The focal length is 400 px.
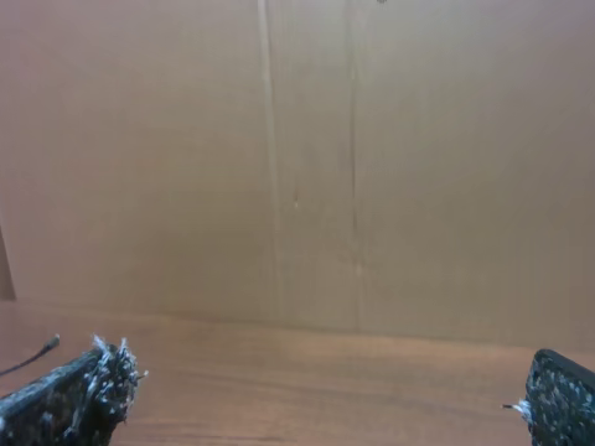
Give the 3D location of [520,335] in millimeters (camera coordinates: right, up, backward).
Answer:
(333, -168, -572)

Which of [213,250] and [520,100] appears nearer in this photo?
[520,100]

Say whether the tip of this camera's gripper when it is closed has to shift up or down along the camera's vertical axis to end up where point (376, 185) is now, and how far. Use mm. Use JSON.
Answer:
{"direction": "up", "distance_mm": 92}

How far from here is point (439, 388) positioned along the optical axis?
50.0 centimetres

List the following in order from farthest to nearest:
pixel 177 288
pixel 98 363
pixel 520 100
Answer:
1. pixel 177 288
2. pixel 520 100
3. pixel 98 363

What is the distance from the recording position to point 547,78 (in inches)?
19.34

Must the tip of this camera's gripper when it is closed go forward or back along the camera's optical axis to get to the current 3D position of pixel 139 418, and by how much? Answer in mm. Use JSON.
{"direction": "forward", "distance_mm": 418}

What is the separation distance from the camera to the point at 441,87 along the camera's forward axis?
0.543 m

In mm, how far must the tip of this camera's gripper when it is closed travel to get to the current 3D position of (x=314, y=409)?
440

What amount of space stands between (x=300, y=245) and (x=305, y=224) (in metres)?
0.038

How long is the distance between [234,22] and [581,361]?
2.331 ft

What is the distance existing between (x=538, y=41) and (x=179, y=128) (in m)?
0.569

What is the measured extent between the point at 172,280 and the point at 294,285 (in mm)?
253

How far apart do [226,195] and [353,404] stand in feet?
1.315

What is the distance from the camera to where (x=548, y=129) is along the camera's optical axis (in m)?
0.503

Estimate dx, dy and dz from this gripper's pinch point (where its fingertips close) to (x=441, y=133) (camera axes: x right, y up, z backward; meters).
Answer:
(0.198, 0.162, -0.461)

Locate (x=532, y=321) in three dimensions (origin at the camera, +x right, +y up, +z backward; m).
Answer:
(0.346, -0.146, -0.562)

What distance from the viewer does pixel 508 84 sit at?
510mm

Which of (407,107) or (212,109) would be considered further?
(212,109)

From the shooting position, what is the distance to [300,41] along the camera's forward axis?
60.4 cm

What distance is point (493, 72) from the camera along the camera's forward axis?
0.514m

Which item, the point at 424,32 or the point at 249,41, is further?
the point at 249,41

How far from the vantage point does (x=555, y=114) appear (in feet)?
1.628

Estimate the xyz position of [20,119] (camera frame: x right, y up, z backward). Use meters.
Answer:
(-0.557, 0.209, -0.859)

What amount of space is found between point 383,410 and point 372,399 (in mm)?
25

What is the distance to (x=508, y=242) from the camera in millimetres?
552

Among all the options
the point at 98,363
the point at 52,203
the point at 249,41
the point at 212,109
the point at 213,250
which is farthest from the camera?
the point at 52,203
